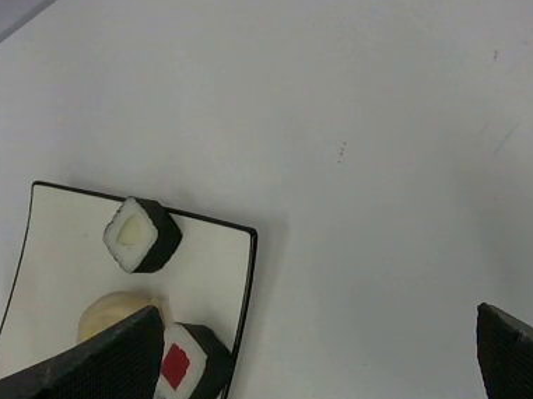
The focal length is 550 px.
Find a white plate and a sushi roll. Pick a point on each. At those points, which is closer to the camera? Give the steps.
White plate: at (66, 268), depth ≈ 41.3 cm
Sushi roll: at (140, 237), depth ≈ 35.5 cm
Depths: 35.5 < 41.3
Closer: sushi roll
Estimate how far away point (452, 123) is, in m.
0.32
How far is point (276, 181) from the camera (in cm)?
36.2
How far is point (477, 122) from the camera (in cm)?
31.3
